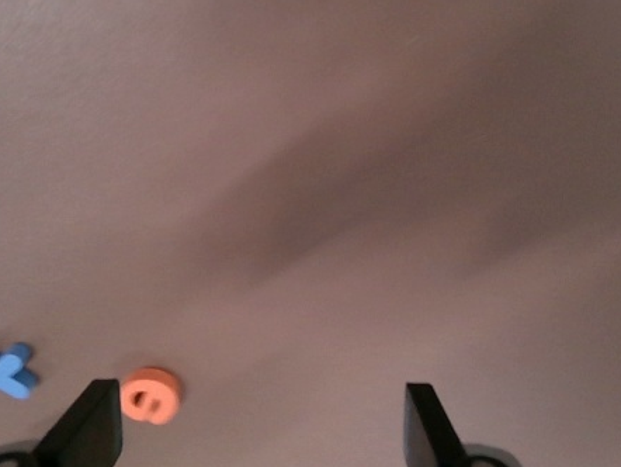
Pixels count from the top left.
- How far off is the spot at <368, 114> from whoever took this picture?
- 199 millimeters or so.
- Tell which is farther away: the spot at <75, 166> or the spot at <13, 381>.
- The spot at <13, 381> is deeper.
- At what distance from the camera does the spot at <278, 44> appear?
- It's 186 millimeters away.
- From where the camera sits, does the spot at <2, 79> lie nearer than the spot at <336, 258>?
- yes
